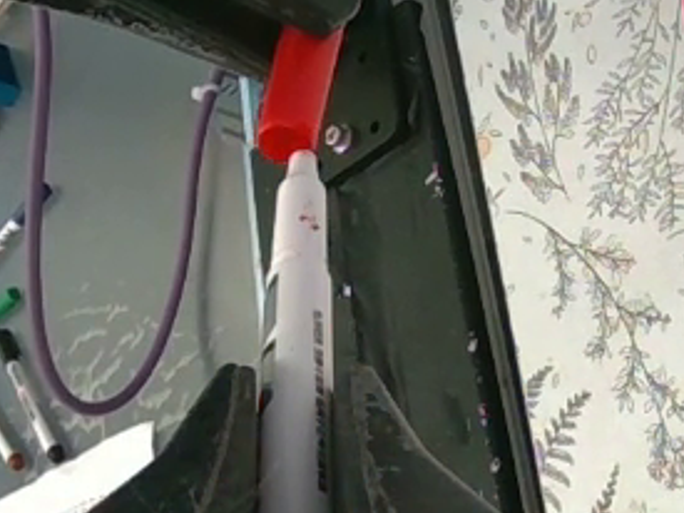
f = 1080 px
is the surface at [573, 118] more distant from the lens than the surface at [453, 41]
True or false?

false

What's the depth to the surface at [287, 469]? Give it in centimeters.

12.0

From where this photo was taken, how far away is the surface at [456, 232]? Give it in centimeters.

45.5

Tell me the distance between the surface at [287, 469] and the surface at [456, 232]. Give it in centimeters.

34.1

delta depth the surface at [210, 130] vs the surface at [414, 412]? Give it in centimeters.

16.3

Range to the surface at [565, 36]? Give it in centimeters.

43.3

